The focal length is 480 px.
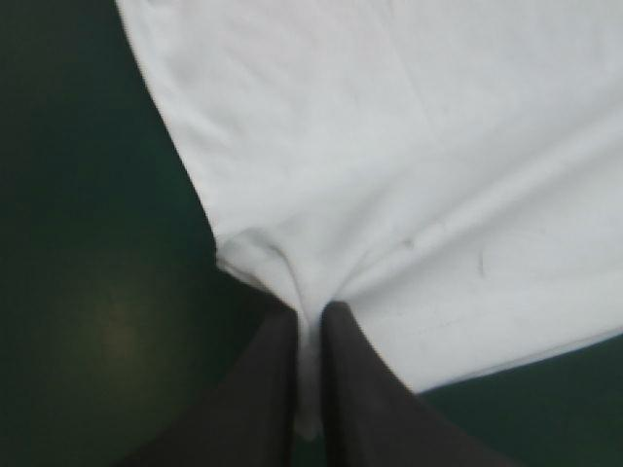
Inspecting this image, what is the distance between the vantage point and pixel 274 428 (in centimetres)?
6.9

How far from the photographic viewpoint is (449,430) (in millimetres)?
67

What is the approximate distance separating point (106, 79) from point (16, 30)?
0.170ft

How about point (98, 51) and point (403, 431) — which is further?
point (98, 51)

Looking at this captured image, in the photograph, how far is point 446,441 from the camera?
64mm

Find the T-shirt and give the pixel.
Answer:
[409, 165]

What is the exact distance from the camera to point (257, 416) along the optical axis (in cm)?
7.0

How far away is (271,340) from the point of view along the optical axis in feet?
0.313

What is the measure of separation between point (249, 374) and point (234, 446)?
22mm

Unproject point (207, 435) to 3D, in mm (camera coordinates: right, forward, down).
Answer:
(-13, 65, 30)

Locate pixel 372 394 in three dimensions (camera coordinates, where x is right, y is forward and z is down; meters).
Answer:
(0.010, 0.077, 0.029)

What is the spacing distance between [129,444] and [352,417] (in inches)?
8.38

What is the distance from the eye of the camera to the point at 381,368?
0.084 m

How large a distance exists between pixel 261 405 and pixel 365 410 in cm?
1.6

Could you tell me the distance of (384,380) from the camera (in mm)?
82

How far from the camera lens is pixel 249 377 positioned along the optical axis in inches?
3.23
